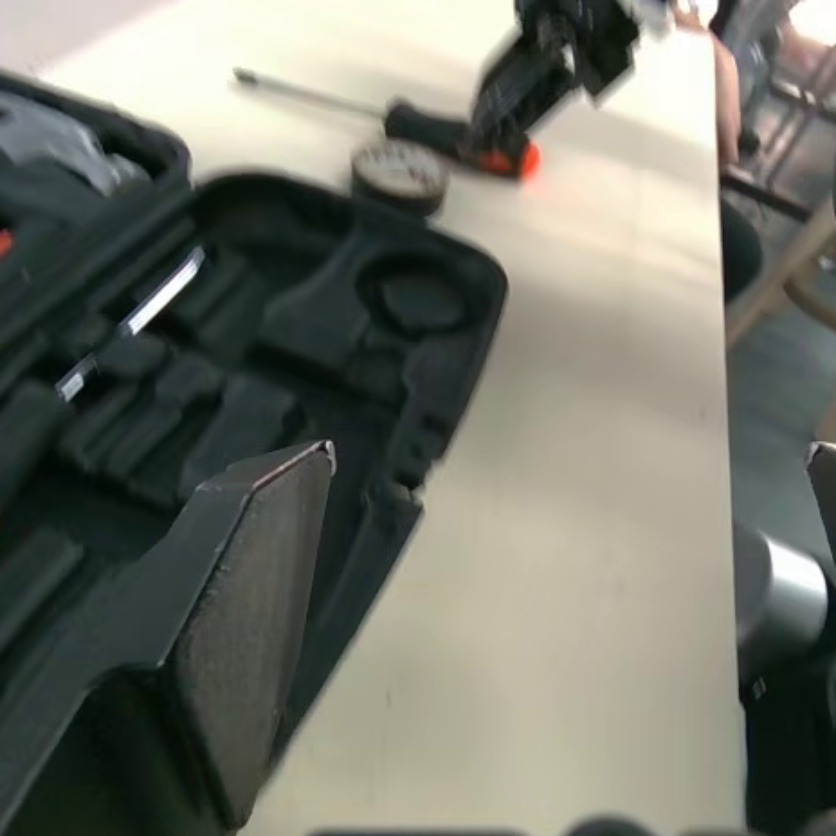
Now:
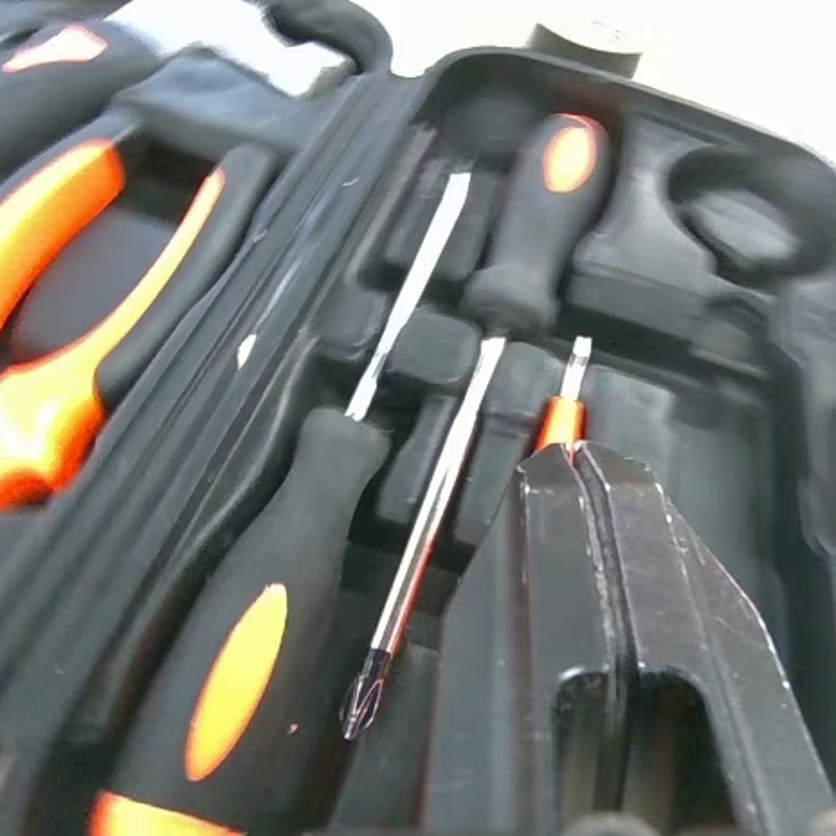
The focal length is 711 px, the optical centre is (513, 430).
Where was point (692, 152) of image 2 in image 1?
[395, 249]
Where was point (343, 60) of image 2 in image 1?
[141, 173]
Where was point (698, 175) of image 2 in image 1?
[395, 265]
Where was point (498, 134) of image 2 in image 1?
[253, 229]
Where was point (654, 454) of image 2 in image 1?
[264, 432]
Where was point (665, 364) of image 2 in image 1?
[322, 386]
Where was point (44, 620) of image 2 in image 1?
out of view
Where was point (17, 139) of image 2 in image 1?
out of view
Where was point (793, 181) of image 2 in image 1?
[468, 273]
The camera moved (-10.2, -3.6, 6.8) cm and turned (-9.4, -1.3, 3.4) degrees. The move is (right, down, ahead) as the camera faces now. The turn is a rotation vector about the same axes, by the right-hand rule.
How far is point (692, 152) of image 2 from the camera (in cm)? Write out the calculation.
Same point in image 1: (395, 249)
Lens distortion: small
Corrected for the turn = (395, 249) rotated by (9.4, 1.3, -3.4) degrees = (391, 127)
Shift in x = 391 - 692 = -301 px
Pixels from centre = 391 - 513 = -122 px
Depth = (focal length * move right - pixels from centre * move ahead) / shift = (711 * (-10.2) - (-122) * 6.8) / (-301) = (-7252.2 - (-829.6)) / (-301) = -6422.6 / (-301) = 21.3 cm
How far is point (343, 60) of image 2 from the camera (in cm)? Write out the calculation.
Same point in image 1: (141, 173)
Lens distortion: small
Corrected for the turn = (141, 173) rotated by (9.4, 1.3, -3.4) degrees = (116, 60)
Shift in x = 116 - 343 = -227 px
Pixels from centre = 116 - 513 = -397 px
Depth = (focal length * move right - pixels from centre * move ahead) / shift = (711 * (-10.2) - (-397) * 6.8) / (-227) = (-7252.2 - (-2699.6)) / (-227) = -4552.6 / (-227) = 20.1 cm
